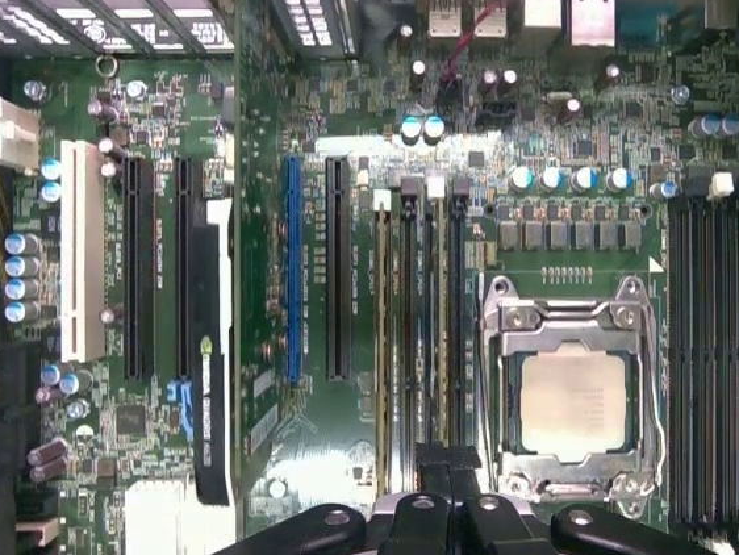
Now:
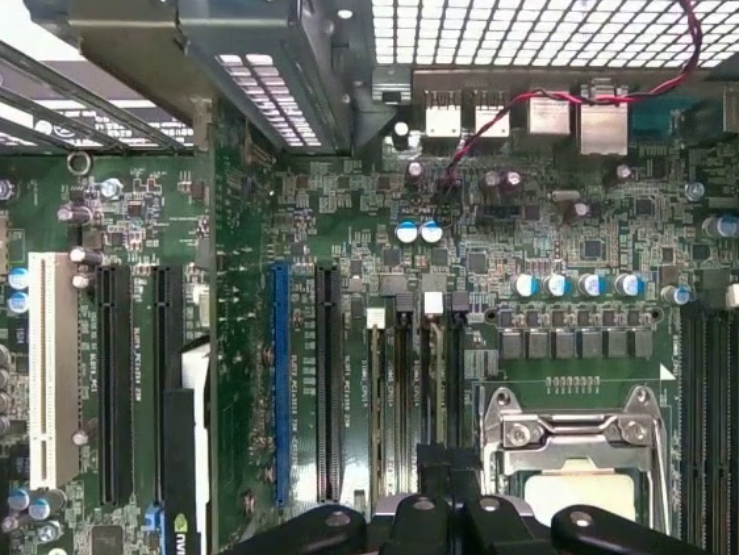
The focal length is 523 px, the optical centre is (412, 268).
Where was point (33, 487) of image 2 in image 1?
[64, 359]
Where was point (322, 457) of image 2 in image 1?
[332, 341]
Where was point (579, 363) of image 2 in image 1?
[572, 254]
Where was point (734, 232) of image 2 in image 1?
[717, 129]
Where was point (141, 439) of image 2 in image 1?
[162, 324]
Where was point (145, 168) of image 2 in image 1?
[168, 72]
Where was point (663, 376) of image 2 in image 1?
[652, 268]
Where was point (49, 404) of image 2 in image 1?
[79, 282]
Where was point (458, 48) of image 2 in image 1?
out of view
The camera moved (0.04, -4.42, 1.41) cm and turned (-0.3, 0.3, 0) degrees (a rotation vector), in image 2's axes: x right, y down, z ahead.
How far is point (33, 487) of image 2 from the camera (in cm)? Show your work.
Match in image 1: (64, 359)
Lens distortion: small
Without the rotation = (64, 359) rotated by (0.3, -0.3, 0) degrees = (60, 356)
Disparity in y = 356 − 487 = -131 px
Pixels from centre = 356 − 268 = 88 px
Depth = (focal length × move down − pixels from centre × move ahead) ÷ disparity = (523 × (-4.42) − 88 × 1.41) ÷ (-131) = (-2311.66 − 124.08) ÷ (-131) = -2435.74 ÷ (-131) = 18.6 cm
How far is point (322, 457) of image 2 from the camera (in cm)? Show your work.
Match in image 1: (332, 341)
Lens distortion: small
Without the rotation = (332, 341) rotated by (0.3, -0.3, 0) degrees = (329, 338)
Disparity in y = 338 − 457 = -119 px
Pixels from centre = 338 − 268 = 70 px
Depth = (focal length × move down − pixels from centre × move ahead) ÷ disparity = (523 × (-4.42) − 70 × 1.41) ÷ (-119) = (-2311.66 − 98.7) ÷ (-119) = -2410.36 ÷ (-119) = 20.3 cm
